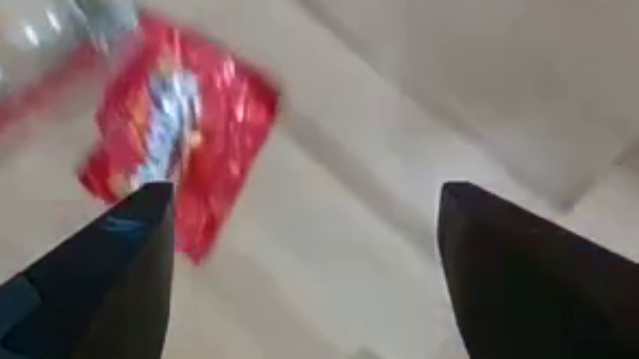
please estimate depth for the point at (368,244)

The depth is 28.0 cm.

How far are the point at (151,120) and the point at (368,244) from each other?

Just about 10.1 cm.

The point at (592,129) vs the point at (109,81): is the first one nearer the camera?

Yep

What's the camera depth reading for the point at (20,16)?

That's 30.9 cm.

How far is the point at (20,16) to the point at (637,133)?

About 25.7 cm.

How far back from the lens is the point at (64,138)?

Somewhere near 31.2 cm.

